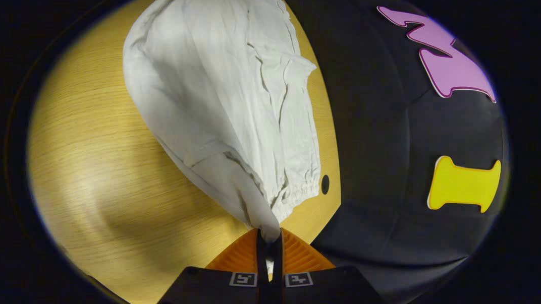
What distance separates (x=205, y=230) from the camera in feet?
0.510

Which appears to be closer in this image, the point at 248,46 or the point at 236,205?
the point at 236,205

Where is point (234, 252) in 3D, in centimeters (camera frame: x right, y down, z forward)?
(-2.3, 7.5, 8.5)

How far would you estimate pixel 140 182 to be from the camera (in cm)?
11.1

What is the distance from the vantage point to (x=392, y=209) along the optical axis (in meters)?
0.397

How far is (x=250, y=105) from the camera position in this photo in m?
0.201

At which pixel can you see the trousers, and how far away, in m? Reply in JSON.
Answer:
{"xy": [223, 89], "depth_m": 0.171}

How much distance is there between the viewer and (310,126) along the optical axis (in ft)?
1.118

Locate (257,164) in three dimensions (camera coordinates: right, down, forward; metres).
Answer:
(-0.017, 0.018, 0.210)

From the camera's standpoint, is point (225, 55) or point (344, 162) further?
point (344, 162)

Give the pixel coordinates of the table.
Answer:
(102, 175)

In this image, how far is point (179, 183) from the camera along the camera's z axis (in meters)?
0.142

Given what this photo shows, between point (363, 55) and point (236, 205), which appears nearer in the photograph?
point (236, 205)

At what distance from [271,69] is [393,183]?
19.33 inches

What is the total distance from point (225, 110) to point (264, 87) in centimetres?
9.8

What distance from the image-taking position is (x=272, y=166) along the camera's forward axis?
0.234 m

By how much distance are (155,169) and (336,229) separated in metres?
0.627

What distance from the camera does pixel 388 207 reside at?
41.2cm

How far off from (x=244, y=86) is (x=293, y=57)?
0.194 meters
